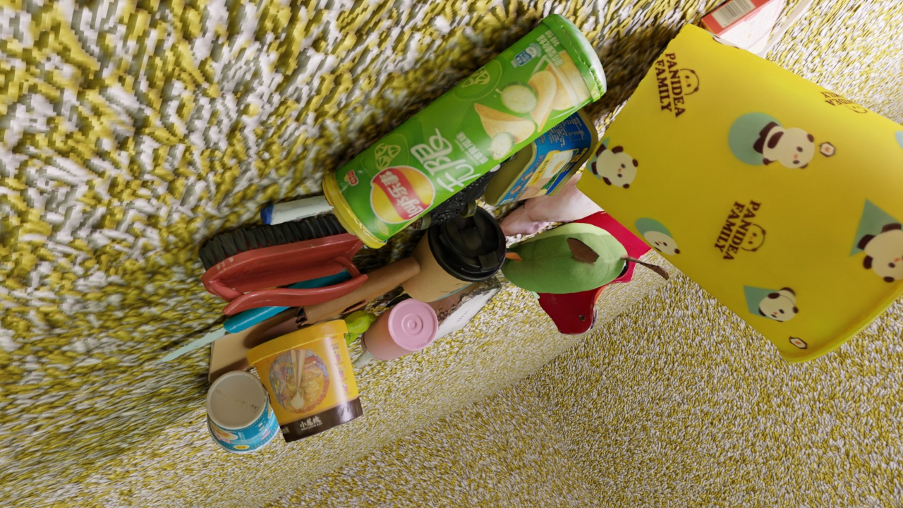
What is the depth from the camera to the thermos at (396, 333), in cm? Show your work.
Edges: (361, 342), (437, 317)
True size across the view ≈ 10.9 cm
Size in pixels = √((437 - 361)² + (342 - 317)²) = 80 px
Focal length ≈ 650 px
Depth = focal length × true size / size in pixels = 650 × 10.9 / 80 = 88.6 cm
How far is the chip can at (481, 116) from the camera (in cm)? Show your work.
Edges: (342, 224), (591, 44)
True size across the view ≈ 23.3 cm
Size in pixels = √((591 - 342)² + (224 - 44)²) = 307 px
Depth = focal length × true size / size in pixels = 650 × 23.3 / 307 = 49.3 cm
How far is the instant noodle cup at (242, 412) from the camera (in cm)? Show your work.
Edges: (242, 371), (242, 453)
True size across the view ≈ 10.4 cm
Size in pixels = 453 - 371 = 82 px
Depth = focal length × true size / size in pixels = 650 × 10.4 / 82 = 82.4 cm
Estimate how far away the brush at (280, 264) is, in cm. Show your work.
Edges: (201, 277), (357, 252)
True size across the view ≈ 13.4 cm
Size in pixels = √((357 - 201)² + (277 - 252)²) = 158 px
Depth = focal length × true size / size in pixels = 650 × 13.4 / 158 = 55.1 cm
